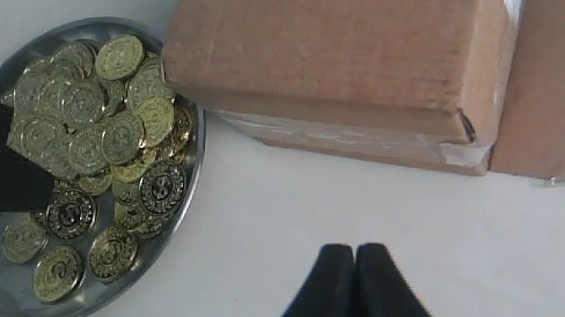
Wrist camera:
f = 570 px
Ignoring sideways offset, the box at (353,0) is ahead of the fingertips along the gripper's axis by 5.2 in.
